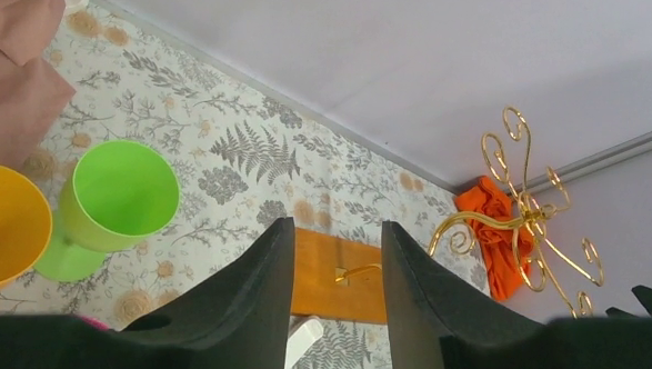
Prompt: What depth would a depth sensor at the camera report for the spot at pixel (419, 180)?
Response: roughly 98.6 cm

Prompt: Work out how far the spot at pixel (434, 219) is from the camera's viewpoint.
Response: roughly 97.0 cm

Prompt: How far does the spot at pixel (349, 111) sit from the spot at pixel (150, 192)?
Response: roughly 50.1 cm

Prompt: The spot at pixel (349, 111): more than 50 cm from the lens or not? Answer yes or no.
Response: yes

